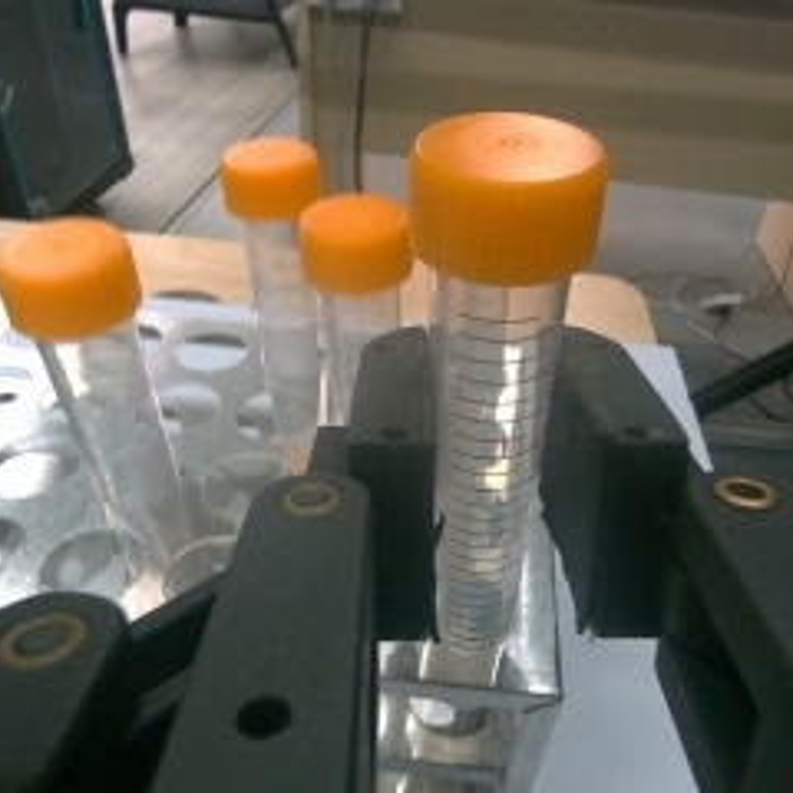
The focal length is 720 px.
Prompt: Suppose a detector swapped the horizontal pixel positions of the orange cap at (57, 262) and the orange-capped tube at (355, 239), with x growing rightward. Would the x-value it gives the orange-capped tube be too small or too large?
Response: Too small

Prompt: If you stood behind the lens, would the orange-capped tube be on your right compared to the orange cap at (57, 262)?
Response: Yes

